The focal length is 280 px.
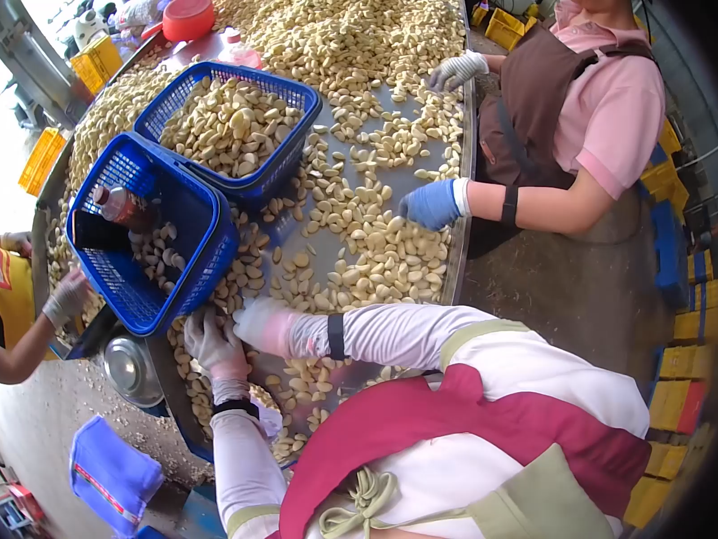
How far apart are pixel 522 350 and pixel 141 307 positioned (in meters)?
0.510

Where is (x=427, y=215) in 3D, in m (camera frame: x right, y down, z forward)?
(0.119, -0.093, 0.460)

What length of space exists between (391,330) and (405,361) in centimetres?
4.8

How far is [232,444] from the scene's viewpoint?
1.010ft

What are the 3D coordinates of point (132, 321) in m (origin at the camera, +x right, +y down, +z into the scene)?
(-0.312, 0.074, 0.280)

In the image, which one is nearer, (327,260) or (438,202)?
(438,202)

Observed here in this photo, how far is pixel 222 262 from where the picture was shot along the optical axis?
1.292ft

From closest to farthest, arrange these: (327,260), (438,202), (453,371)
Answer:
(453,371), (438,202), (327,260)

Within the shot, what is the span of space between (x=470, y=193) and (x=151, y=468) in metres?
1.722

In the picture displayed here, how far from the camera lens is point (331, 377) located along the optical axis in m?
0.477

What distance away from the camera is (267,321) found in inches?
15.20

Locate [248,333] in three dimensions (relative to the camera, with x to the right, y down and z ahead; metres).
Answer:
(-0.168, 0.099, 0.388)

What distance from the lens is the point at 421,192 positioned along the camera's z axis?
0.469 metres

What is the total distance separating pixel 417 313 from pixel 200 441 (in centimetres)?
48.1

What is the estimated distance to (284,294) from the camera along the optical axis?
1.591 ft

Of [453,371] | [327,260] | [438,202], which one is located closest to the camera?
[453,371]

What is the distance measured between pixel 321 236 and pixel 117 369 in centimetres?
52.5

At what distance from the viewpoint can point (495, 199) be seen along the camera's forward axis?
388mm

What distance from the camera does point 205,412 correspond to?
43.8 centimetres

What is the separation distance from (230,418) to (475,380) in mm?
350

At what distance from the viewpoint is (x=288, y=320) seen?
1.267 feet

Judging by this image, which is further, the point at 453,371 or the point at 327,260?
the point at 327,260
